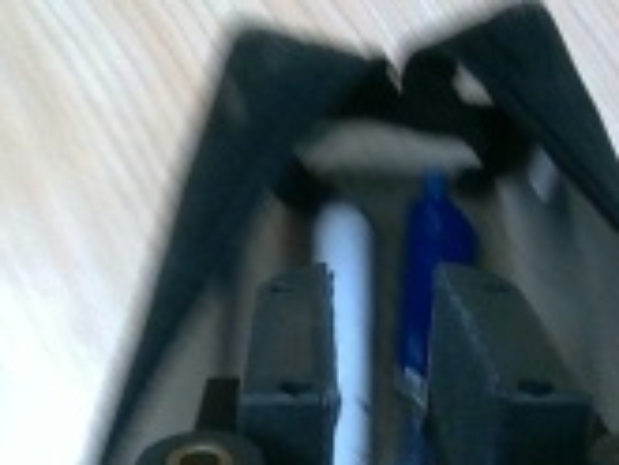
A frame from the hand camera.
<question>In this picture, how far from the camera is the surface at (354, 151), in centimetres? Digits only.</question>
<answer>21.1</answer>
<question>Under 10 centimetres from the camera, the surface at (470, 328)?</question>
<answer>yes</answer>
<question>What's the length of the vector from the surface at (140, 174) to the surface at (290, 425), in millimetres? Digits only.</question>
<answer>152</answer>
